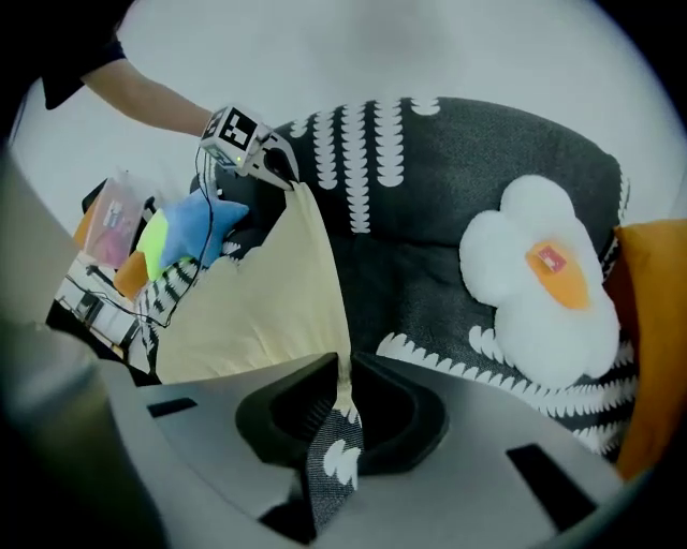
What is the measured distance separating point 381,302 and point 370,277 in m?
0.058

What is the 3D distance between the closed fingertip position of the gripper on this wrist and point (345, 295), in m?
0.160

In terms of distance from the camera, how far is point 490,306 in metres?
0.191

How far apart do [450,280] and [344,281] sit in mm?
182

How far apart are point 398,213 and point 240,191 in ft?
1.624

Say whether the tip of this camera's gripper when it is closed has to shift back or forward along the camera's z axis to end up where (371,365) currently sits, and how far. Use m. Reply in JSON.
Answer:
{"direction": "back", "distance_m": 0.023}

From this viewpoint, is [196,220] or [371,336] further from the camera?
[196,220]

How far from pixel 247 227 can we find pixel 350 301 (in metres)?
0.482

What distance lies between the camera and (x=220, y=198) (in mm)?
499

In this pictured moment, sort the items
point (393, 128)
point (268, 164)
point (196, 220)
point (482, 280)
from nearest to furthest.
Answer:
point (482, 280) < point (393, 128) < point (268, 164) < point (196, 220)

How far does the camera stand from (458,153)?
19.7cm

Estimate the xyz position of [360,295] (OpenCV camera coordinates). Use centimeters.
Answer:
(2.6, 3.6, 25.8)

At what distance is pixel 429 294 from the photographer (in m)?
0.231

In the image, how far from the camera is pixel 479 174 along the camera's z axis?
0.647 ft

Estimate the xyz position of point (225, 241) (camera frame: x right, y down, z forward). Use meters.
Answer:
(-0.409, -0.109, 0.486)

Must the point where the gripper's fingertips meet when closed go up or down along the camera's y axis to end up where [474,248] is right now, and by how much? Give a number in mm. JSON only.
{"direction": "up", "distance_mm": 92}

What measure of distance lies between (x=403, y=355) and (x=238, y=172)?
1.288ft

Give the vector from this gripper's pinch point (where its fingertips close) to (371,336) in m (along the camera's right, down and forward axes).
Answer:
(0.044, 0.030, 0.098)

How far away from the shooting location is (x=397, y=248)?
31.5cm

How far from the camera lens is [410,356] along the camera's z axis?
0.174m

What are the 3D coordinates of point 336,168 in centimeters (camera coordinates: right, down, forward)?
(-1.6, -21.6, 30.1)

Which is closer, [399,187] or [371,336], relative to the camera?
[371,336]

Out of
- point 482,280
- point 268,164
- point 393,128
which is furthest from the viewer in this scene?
point 268,164

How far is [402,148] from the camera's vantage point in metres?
0.232

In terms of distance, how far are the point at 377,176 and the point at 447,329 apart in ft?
0.929

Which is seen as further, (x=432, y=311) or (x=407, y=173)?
(x=407, y=173)

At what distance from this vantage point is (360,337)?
20.7cm
